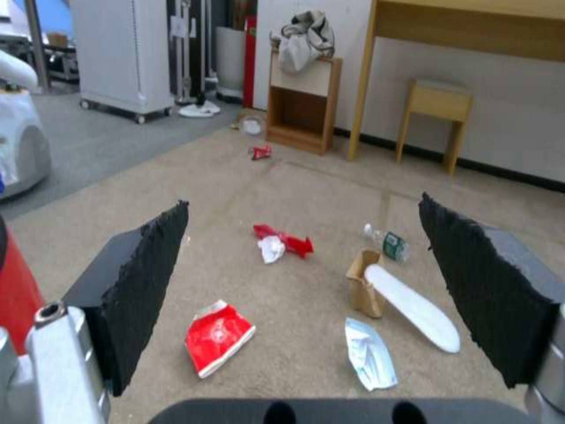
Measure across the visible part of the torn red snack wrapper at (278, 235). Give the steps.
Physical size ≈ 22.2 cm
Edges: (255, 225), (313, 251)
Apparent size = √((313 − 255)² + (251 − 225)²) = 64 px
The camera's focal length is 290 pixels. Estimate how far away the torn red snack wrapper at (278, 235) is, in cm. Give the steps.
Depth = focal length × physical size / apparent size = 290 × 22.2 / 64 = 100.6 cm
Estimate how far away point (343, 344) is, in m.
0.703
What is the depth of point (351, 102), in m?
2.147
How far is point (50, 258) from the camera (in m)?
0.814
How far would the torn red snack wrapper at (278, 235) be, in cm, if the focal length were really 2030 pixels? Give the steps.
Depth = focal length × physical size / apparent size = 2030 × 22.2 / 64 = 704.2 cm
